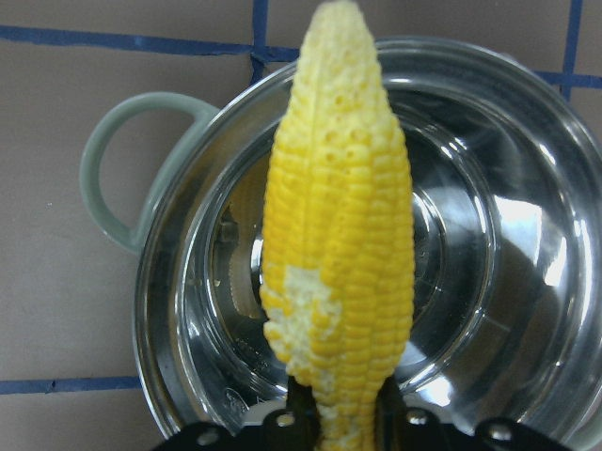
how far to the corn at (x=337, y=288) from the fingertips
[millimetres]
Estimated at 57 millimetres.
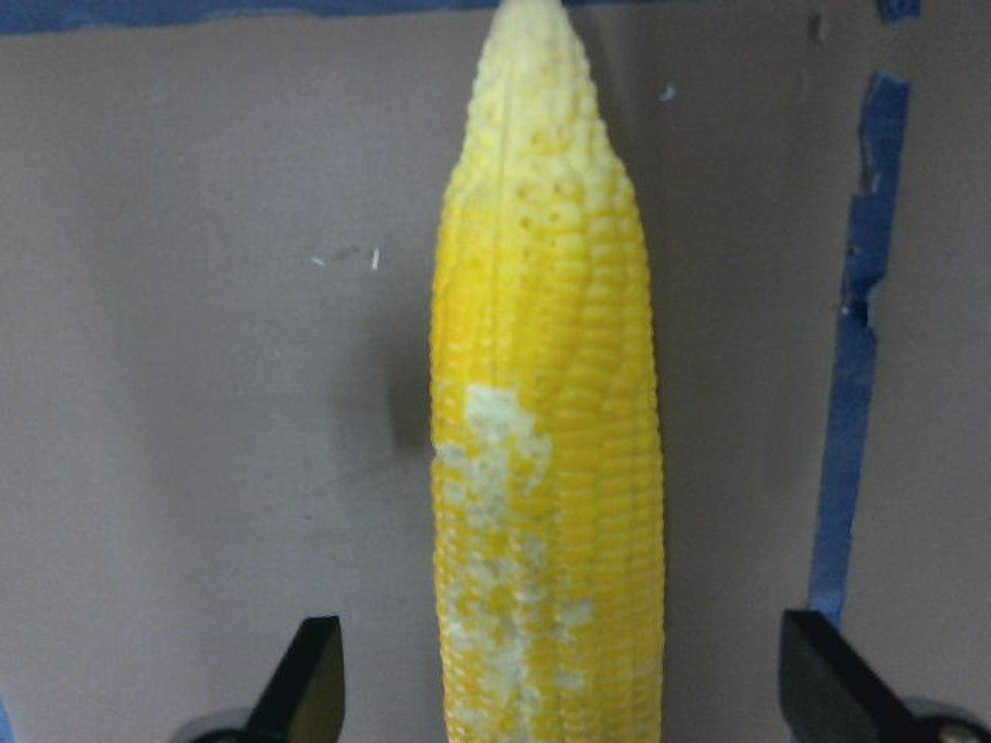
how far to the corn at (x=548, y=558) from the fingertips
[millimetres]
Estimated at 30 millimetres.
